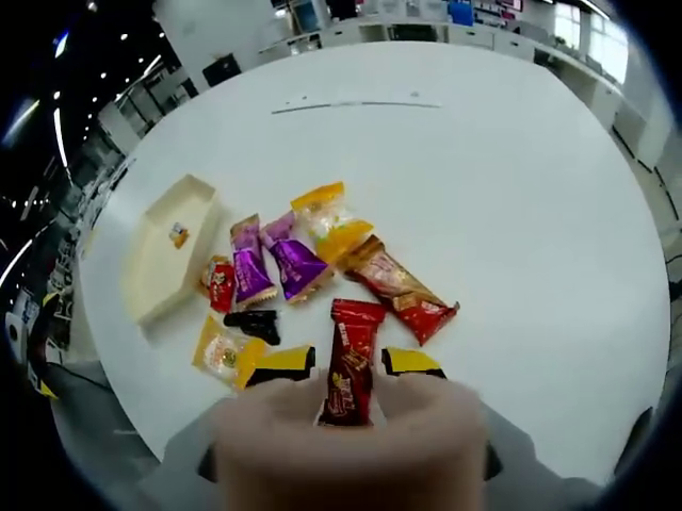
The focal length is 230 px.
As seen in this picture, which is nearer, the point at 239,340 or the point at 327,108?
the point at 239,340

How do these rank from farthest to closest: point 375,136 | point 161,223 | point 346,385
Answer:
point 161,223 → point 375,136 → point 346,385

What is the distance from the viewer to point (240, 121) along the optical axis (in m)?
0.371

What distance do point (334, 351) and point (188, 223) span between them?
0.816ft

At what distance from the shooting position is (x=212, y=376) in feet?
0.488

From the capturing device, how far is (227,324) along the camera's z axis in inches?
6.23

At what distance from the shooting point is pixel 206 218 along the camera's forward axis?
192 mm

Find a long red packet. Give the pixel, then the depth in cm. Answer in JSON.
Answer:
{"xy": [352, 341], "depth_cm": 13.2}

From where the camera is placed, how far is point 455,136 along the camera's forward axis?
21.8 cm

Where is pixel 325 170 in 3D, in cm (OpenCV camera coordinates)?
(-2.2, -8.5, 22.8)

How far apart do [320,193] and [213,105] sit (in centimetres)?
71.2

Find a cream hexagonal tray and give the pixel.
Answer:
(149, 272)

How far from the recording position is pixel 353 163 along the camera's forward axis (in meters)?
0.225

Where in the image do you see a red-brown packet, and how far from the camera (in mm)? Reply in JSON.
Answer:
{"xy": [400, 290], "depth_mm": 140}

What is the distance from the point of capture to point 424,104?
26.2cm

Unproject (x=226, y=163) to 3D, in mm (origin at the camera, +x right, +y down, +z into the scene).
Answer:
(-185, -135, 294)

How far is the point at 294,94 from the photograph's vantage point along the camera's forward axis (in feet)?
1.228

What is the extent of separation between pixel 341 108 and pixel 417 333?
12.65 inches

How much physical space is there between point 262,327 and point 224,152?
0.313 meters

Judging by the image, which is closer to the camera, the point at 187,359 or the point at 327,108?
the point at 187,359
